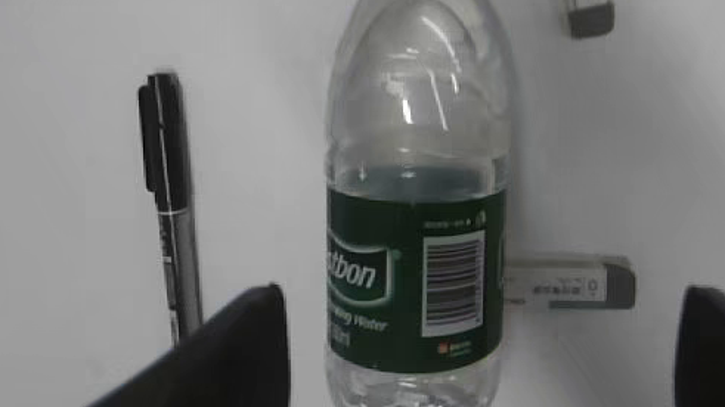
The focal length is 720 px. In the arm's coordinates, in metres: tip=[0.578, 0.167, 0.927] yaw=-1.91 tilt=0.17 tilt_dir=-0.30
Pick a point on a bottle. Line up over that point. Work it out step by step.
Bottle: at (420, 89)
Spot straight below the gripper: (476, 195)
Error right in the image ≈ -0.017 m
Error up in the image ≈ 0.032 m
Image right, in the arm's axes = (cos(yaw), sin(yaw)) = (cos(-1.91), sin(-1.91)) = (-0.333, -0.943)
Image up, in the arm's axes = (-sin(yaw), cos(yaw)) = (0.943, -0.333)
Move = error right × image right + error up × image up = -0.017 × (-0.333, -0.943) + 0.032 × (0.943, -0.333) = (0.036, 0.005) m
Goal = tip + move = (0.578, 0.167) + (0.036, 0.005) = (0.614, 0.172) m
Distance to move = √(0.036² + 0.005²) = 0.036 m
Already lined up (within 0.02 m)? 0.036 ≥ 0.02, so no
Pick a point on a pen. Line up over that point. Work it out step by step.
Pen: at (160, 96)
Spot straight below the gripper: (476, 195)
Error right in the image ≈ -0.110 m
Error up in the image ≈ 0.024 m
Image right, in the arm's axes = (cos(yaw), sin(yaw)) = (cos(-1.91), sin(-1.91)) = (-0.333, -0.943)
Image up, in the arm's axes = (-sin(yaw), cos(yaw)) = (0.943, -0.333)
Move = error right × image right + error up × image up = -0.110 × (-0.333, -0.943) + 0.024 × (0.943, -0.333) = (0.059, 0.096) m
Goal = tip + move = (0.578, 0.167) + (0.059, 0.096) = (0.637, 0.263) m
Distance to move = √(0.059² + 0.096²) = 0.113 m
Already lined up (within 0.02 m)? 0.113 ≥ 0.02, so no
